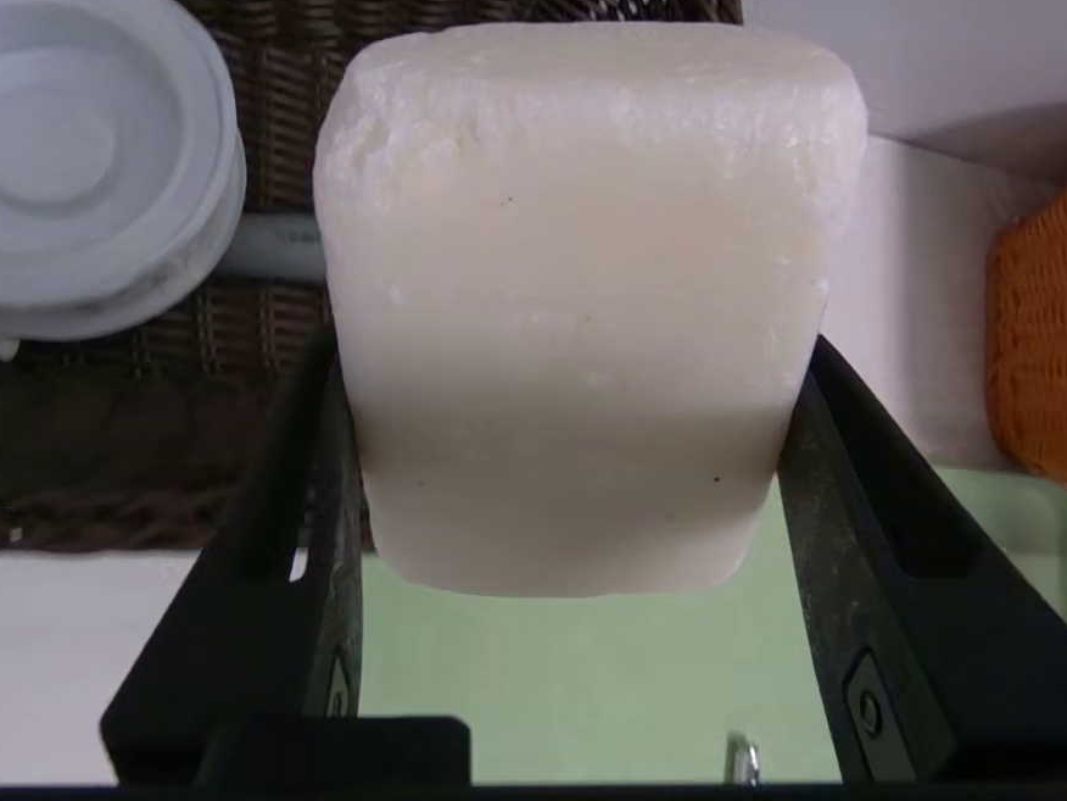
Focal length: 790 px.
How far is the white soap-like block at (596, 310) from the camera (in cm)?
8.8
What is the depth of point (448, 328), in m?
0.089
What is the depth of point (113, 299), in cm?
23.5
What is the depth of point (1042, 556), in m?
0.406
